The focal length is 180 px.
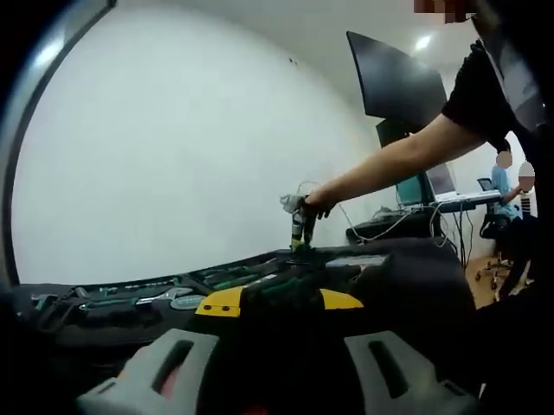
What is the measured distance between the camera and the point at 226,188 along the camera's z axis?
2.336ft

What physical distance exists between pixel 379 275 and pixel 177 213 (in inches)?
23.84

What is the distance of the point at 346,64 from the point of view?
150.8 centimetres

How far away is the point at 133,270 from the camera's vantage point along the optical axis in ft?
1.347

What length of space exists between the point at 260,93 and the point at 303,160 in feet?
1.600

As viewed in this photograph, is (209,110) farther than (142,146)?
Yes

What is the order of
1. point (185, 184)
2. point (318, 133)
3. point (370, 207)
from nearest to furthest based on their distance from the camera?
point (185, 184)
point (318, 133)
point (370, 207)

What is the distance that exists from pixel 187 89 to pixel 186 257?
2.318ft

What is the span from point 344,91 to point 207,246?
2.419 meters

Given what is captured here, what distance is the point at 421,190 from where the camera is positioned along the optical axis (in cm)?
81.0

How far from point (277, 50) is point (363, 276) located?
5.744 ft

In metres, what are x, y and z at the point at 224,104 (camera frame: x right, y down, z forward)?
(-0.270, -0.494, 0.752)

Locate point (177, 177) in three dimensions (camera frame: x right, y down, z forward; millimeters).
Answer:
(-370, -105, 573)

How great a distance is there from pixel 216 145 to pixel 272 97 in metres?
0.563

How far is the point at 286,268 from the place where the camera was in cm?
36.2

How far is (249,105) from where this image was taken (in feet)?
2.823

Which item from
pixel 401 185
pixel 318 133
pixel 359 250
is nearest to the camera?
pixel 359 250

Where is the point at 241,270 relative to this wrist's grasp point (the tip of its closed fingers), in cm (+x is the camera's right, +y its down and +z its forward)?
(-8.7, 9.5, 27.4)

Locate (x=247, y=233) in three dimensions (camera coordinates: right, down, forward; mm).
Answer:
(-140, 112, 751)

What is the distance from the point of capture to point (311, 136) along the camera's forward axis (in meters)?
1.193

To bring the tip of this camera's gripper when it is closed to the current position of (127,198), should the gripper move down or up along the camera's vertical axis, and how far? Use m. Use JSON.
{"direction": "up", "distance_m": 0.078}

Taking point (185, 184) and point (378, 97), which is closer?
point (378, 97)

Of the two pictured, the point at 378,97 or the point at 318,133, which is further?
the point at 318,133

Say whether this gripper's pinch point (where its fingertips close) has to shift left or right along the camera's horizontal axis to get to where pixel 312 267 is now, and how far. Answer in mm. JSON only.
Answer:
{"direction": "right", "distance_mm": 62}

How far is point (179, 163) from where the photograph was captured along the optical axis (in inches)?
23.03

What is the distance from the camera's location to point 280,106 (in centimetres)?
103.8

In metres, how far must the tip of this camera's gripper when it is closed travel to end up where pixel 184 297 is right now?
0.174
